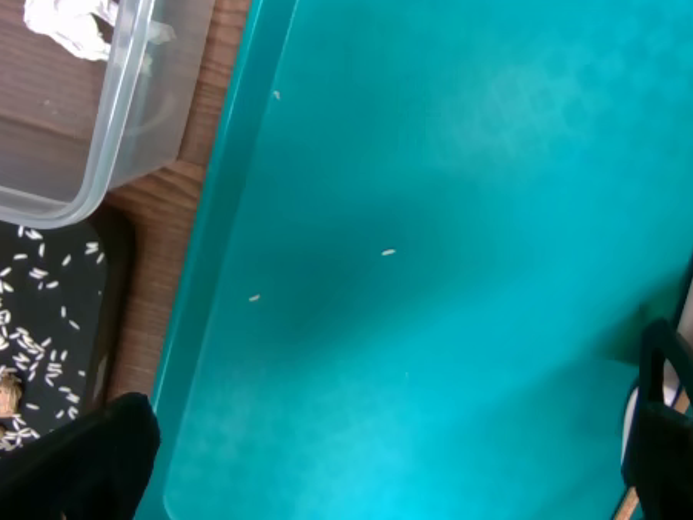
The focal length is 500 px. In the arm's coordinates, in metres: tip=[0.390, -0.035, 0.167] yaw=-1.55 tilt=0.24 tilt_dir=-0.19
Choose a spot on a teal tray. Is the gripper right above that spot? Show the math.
Teal tray: pixel (497, 128)
Going straight down, the gripper lands at: (375, 238)
Gap right in the picture ~ 0.060 m
Gap up in the picture ~ 0.056 m
Picture right, in the arm's axes = (cos(yaw), sin(yaw)) = (cos(-1.55), sin(-1.55)) = (0.021, -1.000)
Picture up, in the arm's axes = (-sin(yaw), cos(yaw)) = (1.000, 0.021)
Move = gap right * picture right + gap up * picture up = 0.060 * (0.021, -1.000) + 0.056 * (1.000, 0.021) = (0.057, -0.059) m
Goal = tip + move = (0.390, -0.035) + (0.057, -0.059) = (0.447, -0.094) m
Distance to move = sqrt(0.057**2 + (-0.059)**2) = 0.082 m
Lined up (within 0.02 m)? 0.082 >= 0.02, so no
